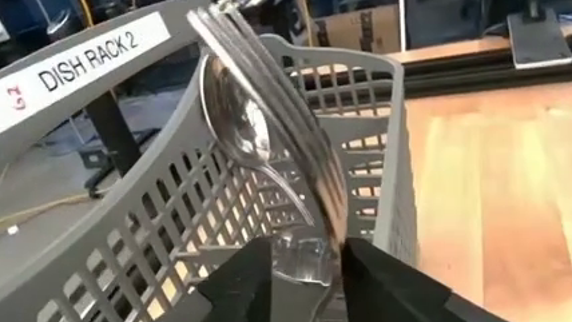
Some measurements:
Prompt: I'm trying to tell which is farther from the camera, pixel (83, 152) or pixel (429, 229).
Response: pixel (83, 152)

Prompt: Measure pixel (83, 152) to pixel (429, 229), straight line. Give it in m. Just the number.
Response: 3.02

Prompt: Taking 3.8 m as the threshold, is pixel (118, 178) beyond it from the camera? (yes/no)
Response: no

